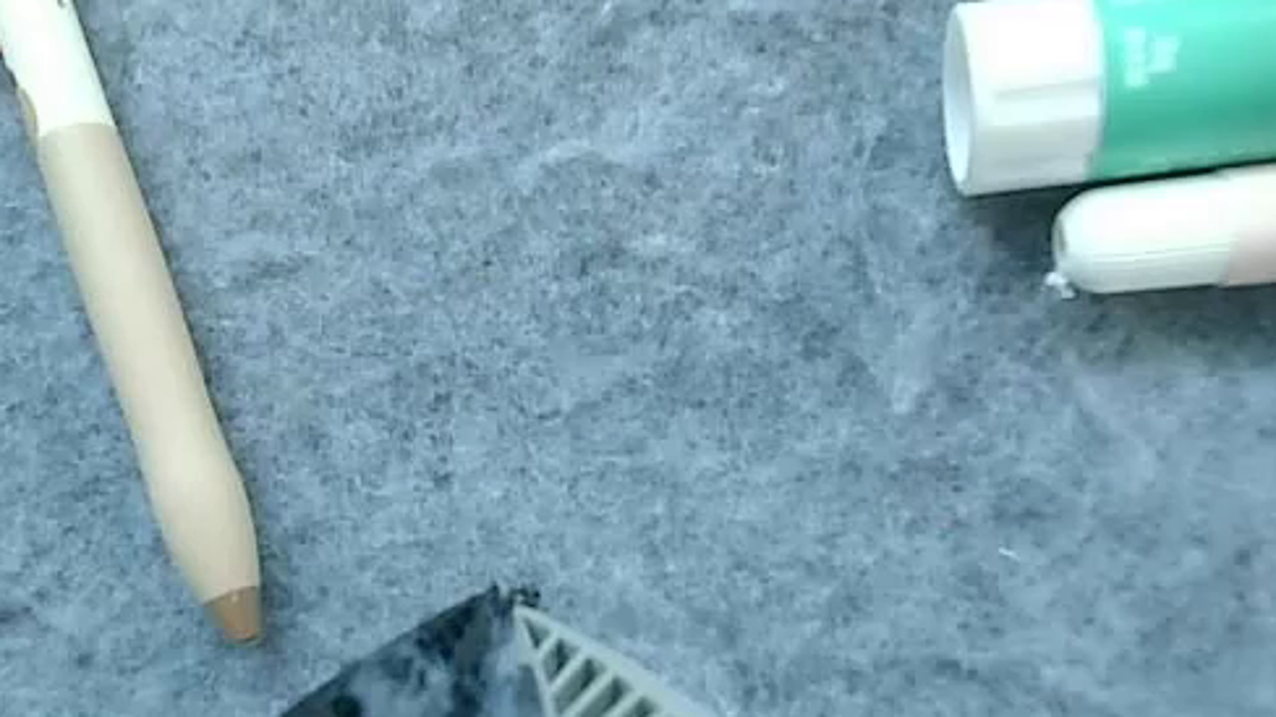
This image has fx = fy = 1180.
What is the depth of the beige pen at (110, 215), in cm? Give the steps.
True span: about 1.1 cm
Opposite edges: (62, 233), (145, 203)
Span in the image = sqrt((145 - 62)^2 + (233 - 203)^2) = 88 px
Depth = focal length * true span / span in the image = 1180 * 1.1 / 88 = 14.8 cm
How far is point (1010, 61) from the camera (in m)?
0.123
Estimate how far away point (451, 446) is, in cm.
13.8
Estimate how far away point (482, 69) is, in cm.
14.1
